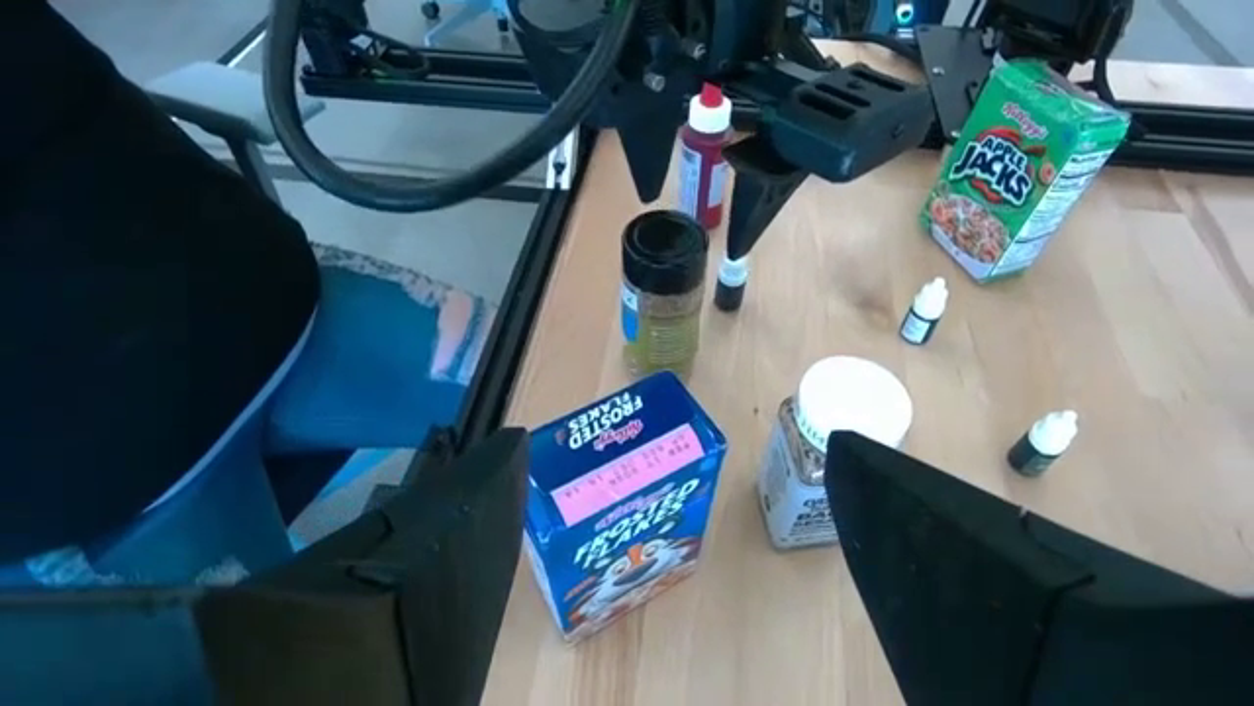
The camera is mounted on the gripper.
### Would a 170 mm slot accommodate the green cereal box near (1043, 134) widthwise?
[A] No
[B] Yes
[B]

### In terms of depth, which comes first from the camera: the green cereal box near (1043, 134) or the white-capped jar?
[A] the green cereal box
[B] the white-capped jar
[B]

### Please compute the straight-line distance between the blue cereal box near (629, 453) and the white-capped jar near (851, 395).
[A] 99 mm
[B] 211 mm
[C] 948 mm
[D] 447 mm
[A]

